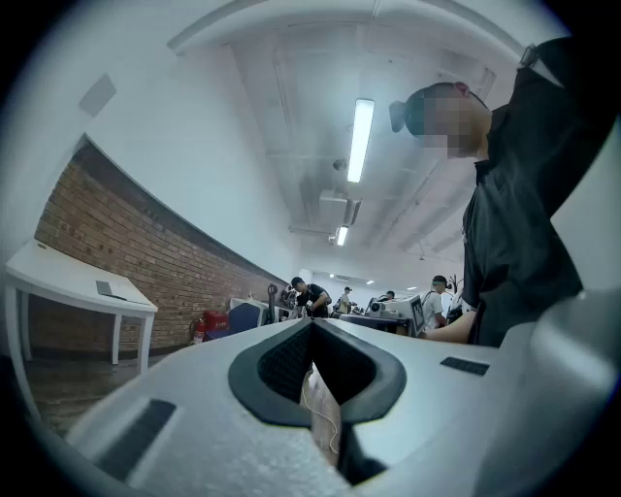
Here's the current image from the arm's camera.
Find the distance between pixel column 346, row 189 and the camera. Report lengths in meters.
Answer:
2.613 meters
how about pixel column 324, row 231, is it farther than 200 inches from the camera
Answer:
No
